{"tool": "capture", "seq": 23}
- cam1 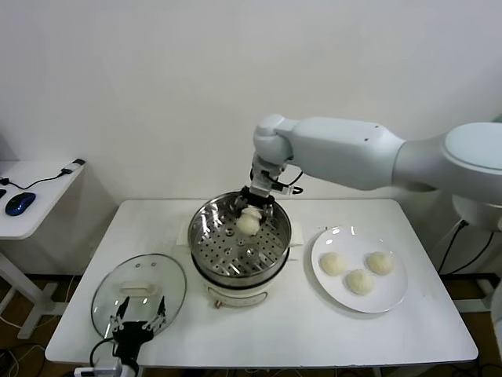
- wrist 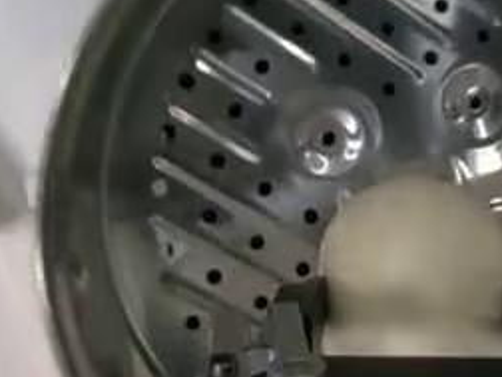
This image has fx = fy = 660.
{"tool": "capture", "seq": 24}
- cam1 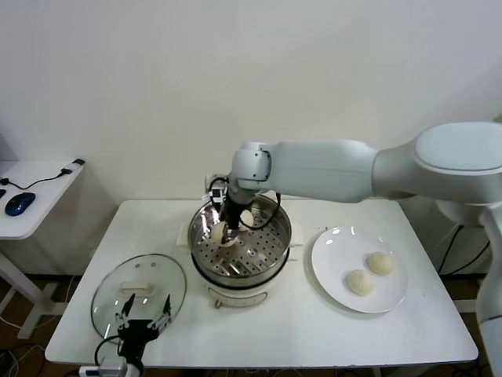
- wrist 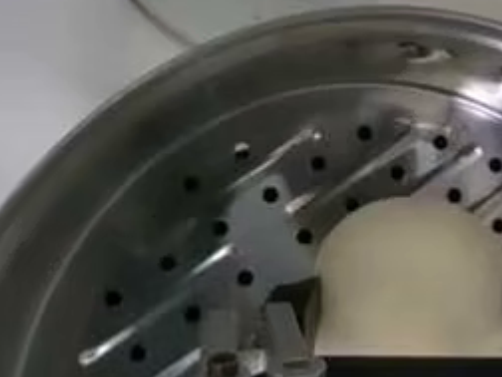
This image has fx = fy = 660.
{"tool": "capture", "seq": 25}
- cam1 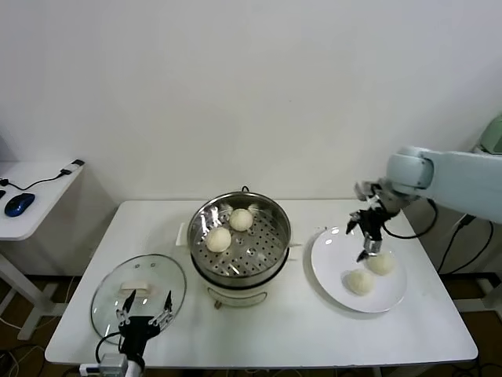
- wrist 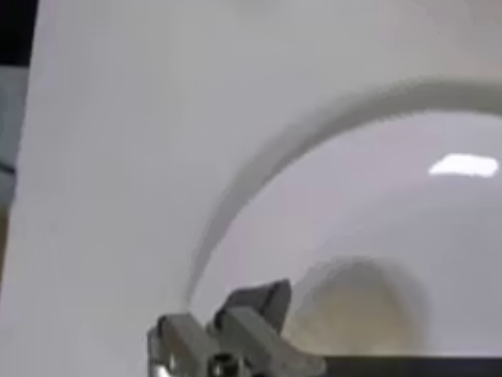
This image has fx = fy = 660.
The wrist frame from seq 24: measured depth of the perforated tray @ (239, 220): 28 centimeters
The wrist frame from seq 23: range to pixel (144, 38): 27 centimeters
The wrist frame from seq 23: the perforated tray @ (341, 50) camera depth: 29 centimeters
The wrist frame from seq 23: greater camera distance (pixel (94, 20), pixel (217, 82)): Pixel (217, 82)
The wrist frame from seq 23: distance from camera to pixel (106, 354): 26 centimeters
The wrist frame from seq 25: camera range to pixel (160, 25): 43 centimeters
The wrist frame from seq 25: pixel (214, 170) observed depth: 42 centimeters
